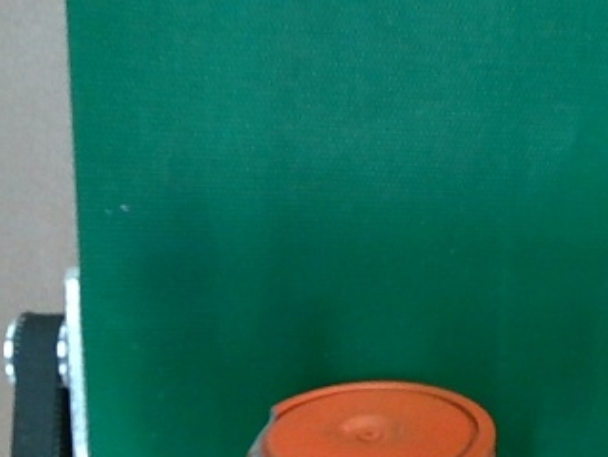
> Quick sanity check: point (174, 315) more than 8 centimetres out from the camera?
yes
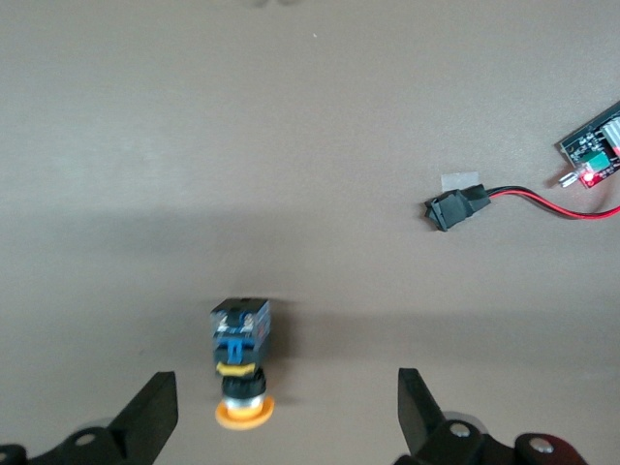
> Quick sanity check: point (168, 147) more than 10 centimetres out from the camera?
yes
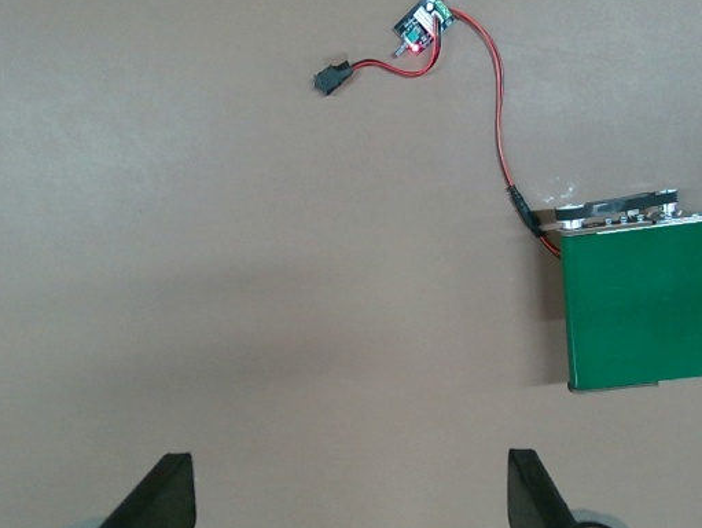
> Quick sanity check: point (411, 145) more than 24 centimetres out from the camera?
yes
